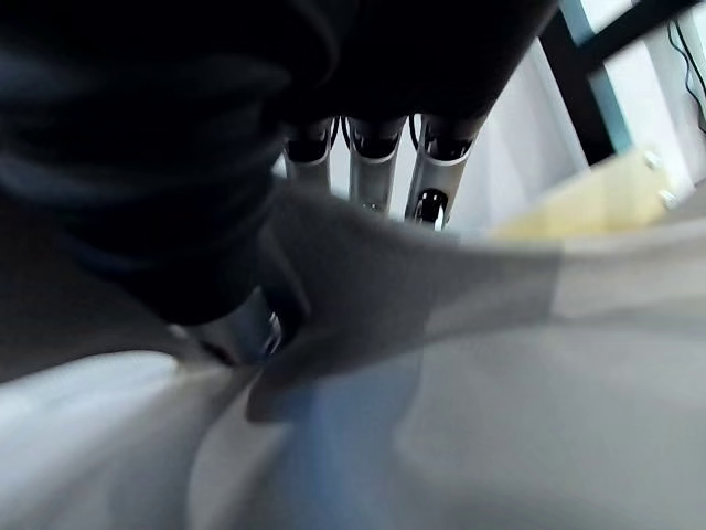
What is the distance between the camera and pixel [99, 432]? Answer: 11.7 centimetres or so.
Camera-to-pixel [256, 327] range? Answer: Roughly 10.5 centimetres.
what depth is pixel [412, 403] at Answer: Pixel [412, 403] sits about 13.5 centimetres away.
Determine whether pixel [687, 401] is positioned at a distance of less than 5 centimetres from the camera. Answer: no
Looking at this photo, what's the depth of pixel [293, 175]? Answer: The camera is 13.3 centimetres from pixel [293, 175].
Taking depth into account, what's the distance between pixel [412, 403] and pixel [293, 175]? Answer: The distance is about 9.9 centimetres.
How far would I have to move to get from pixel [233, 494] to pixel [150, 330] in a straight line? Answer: Just about 5.6 centimetres.
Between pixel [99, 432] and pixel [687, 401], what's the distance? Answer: Looks like 21.3 centimetres.
